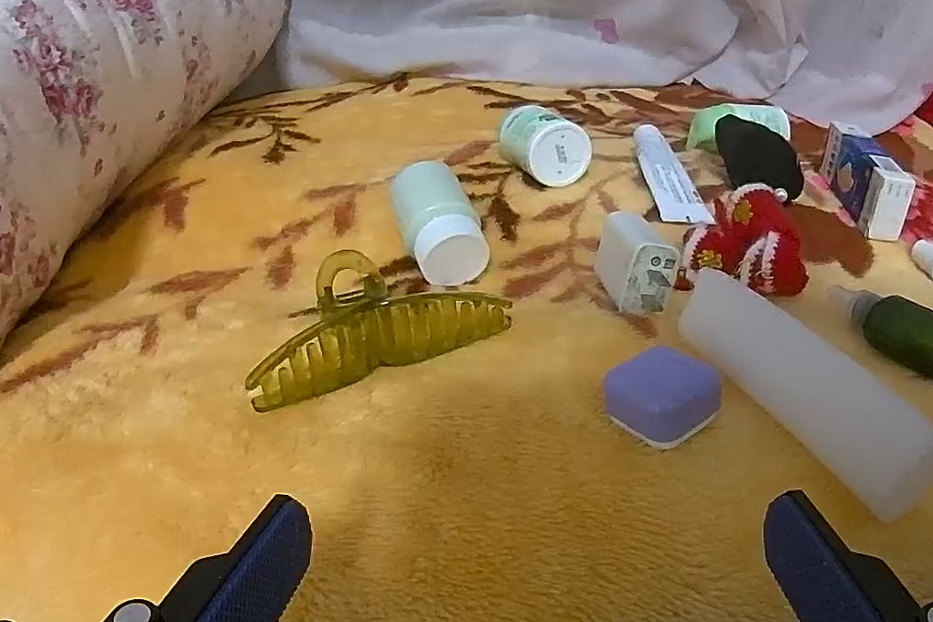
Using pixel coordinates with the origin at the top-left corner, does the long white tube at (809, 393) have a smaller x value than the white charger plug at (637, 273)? no
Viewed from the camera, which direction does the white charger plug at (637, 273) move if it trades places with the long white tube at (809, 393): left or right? right
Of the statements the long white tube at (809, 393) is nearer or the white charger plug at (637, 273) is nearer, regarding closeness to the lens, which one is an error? the white charger plug is nearer
